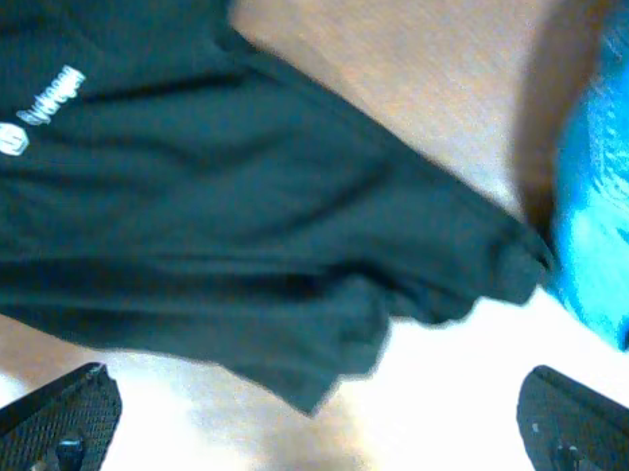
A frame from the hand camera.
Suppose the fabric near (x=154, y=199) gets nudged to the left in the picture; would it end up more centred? no
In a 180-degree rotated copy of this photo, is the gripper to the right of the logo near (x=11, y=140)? no
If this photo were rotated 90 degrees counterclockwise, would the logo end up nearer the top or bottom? bottom
